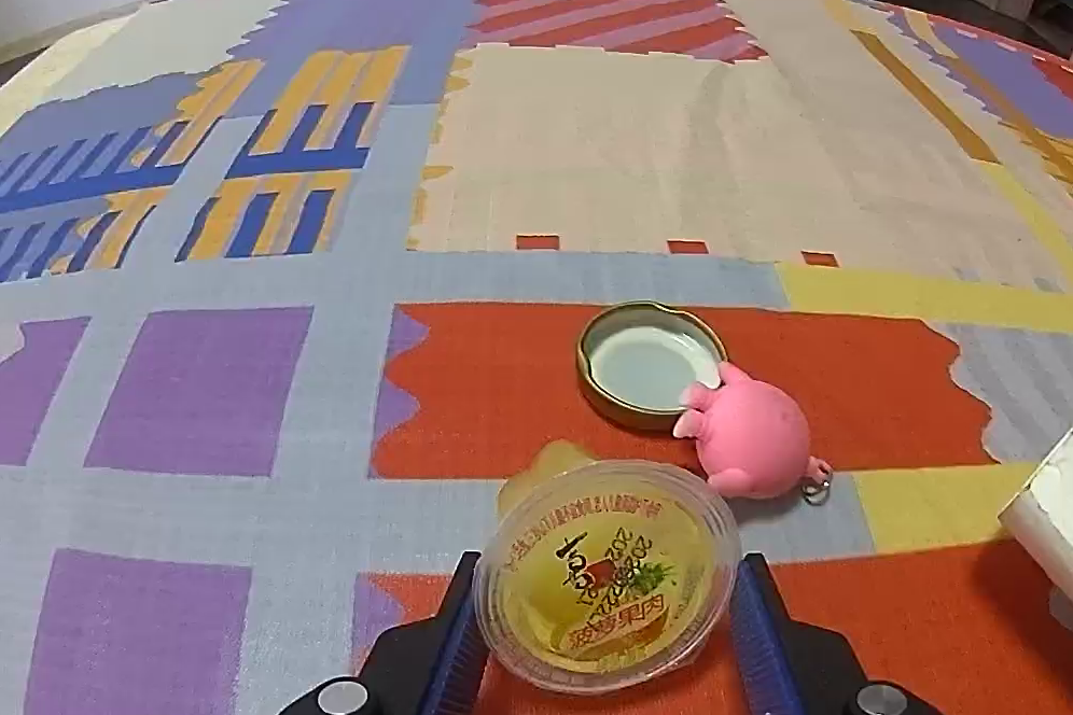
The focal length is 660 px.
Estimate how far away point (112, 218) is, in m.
0.207
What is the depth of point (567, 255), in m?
0.213
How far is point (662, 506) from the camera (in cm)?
11.4
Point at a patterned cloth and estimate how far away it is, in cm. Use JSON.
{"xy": [189, 383], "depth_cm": 16.3}
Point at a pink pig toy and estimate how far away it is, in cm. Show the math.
Position in the image: (754, 437)
Opposite edges: (703, 380), (793, 494)
Apparent size = sqrt((793 - 703)**2 + (494 - 380)**2) = 145 px
Actual size ~ 3.5 cm
Distance from the camera = focal length * actual size / apparent size = 660 * 3.5 / 145 = 15.9 cm
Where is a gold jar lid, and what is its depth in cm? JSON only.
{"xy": [652, 378], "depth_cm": 18.0}
